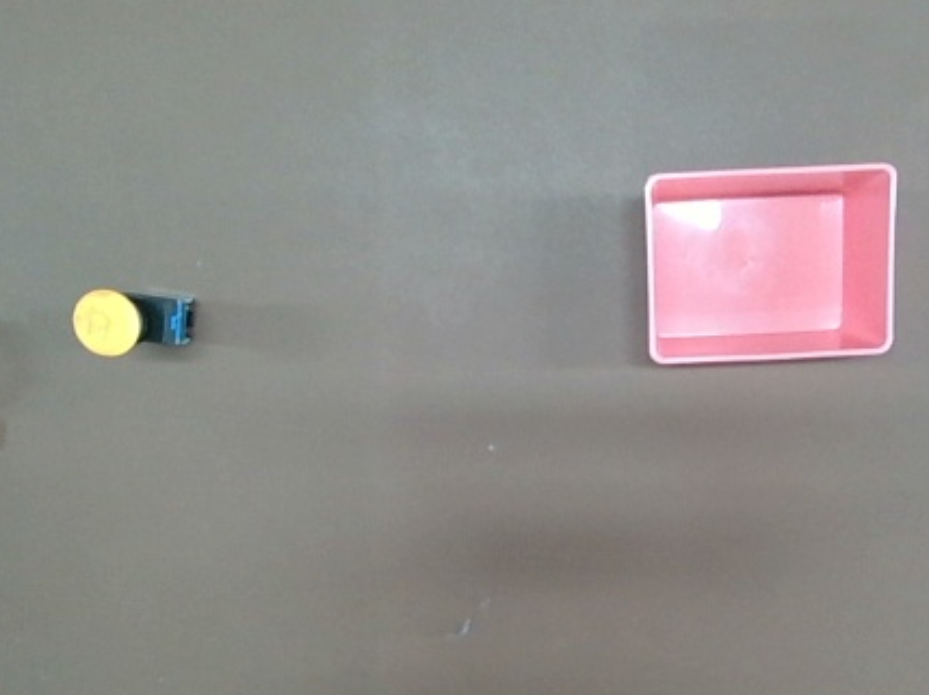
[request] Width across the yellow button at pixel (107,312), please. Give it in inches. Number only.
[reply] 1.6
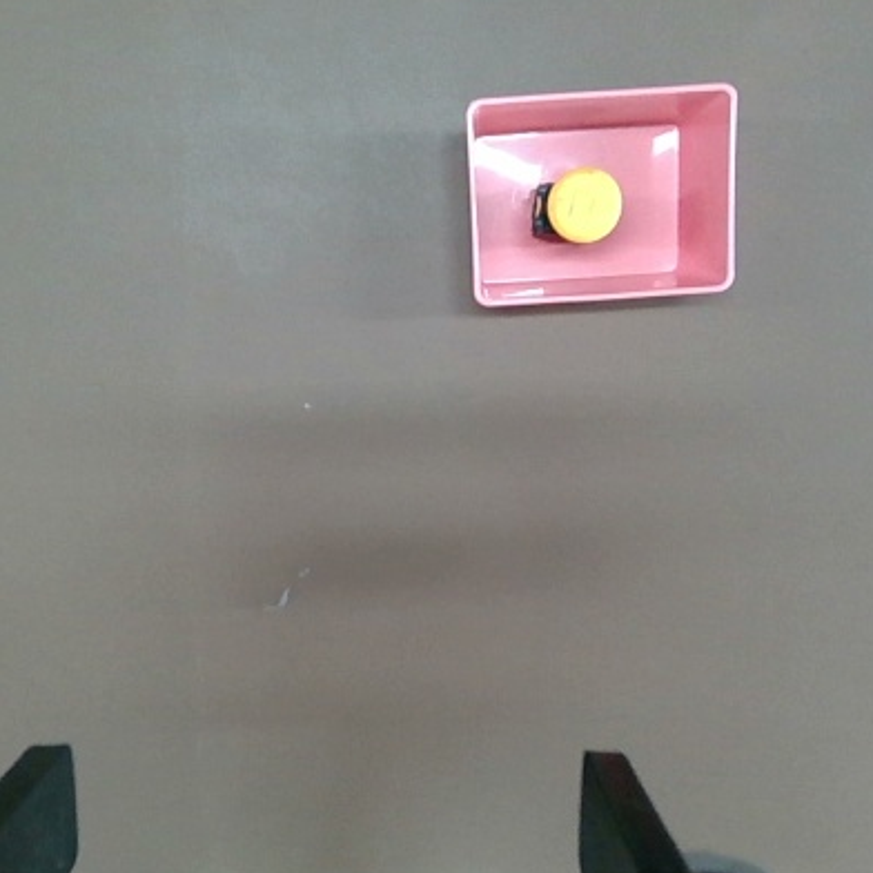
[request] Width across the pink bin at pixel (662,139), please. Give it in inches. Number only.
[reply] 6.0
